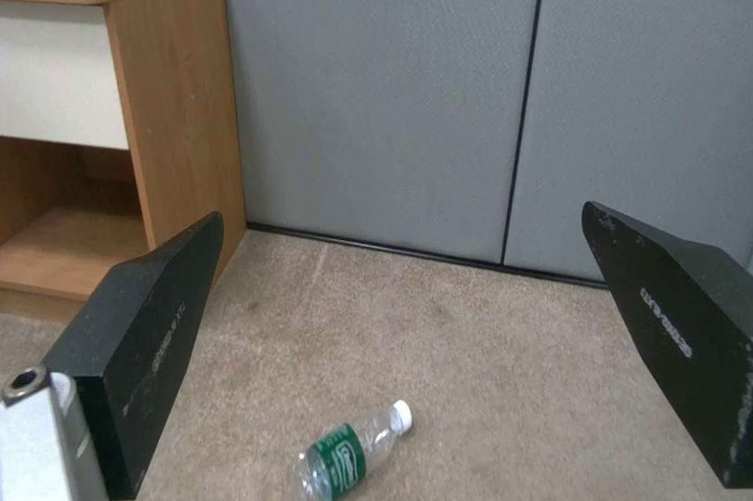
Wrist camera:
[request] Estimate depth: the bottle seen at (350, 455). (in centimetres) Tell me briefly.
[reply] The distance from the camera to the bottle seen at (350, 455) is 56.4 cm.
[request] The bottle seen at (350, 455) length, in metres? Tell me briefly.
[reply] The longest measurement of the bottle seen at (350, 455) is around 0.175 m.
